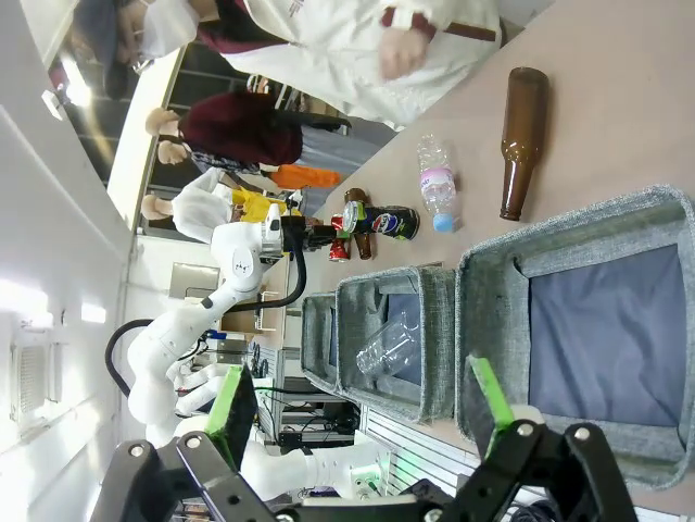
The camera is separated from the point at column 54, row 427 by 2.46 metres.
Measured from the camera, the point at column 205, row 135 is 1.81 metres away.
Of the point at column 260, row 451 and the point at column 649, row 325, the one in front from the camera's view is the point at column 649, row 325.
